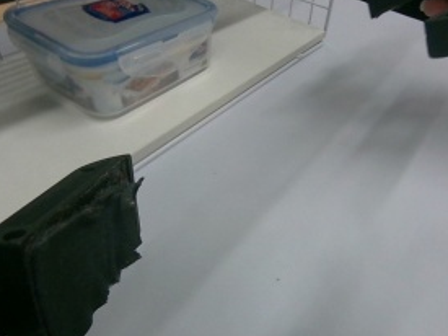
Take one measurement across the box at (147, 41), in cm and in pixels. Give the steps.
True size ≈ 12.4 cm
Edge pixels: (34, 68), (212, 27)
Size in pixels = √((212 − 34)² + (68 − 27)²) = 183 px
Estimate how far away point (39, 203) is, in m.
0.066
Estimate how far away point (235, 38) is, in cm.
35.0
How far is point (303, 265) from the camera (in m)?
0.195
